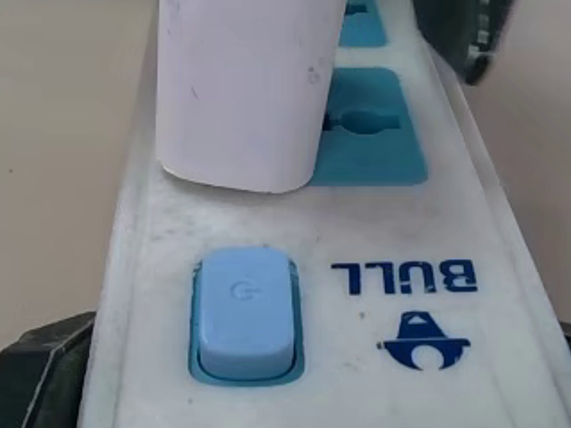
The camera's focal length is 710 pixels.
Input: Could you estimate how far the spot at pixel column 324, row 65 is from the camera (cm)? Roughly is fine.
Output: 9cm
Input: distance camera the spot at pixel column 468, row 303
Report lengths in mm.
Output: 84mm
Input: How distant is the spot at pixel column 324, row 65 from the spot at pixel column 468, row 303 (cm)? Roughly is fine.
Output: 3cm
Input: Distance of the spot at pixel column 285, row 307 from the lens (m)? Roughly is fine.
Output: 0.08m
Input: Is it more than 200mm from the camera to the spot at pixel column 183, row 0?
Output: nope
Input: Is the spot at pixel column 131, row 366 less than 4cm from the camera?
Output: nope
